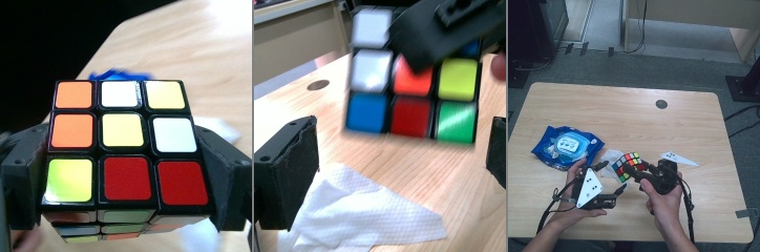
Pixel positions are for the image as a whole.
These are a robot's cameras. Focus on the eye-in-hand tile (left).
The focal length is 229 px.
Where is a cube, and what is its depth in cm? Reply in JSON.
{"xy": [124, 130], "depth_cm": 8.9}
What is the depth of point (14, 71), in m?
1.077
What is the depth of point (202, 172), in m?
0.082
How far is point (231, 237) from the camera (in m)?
0.172
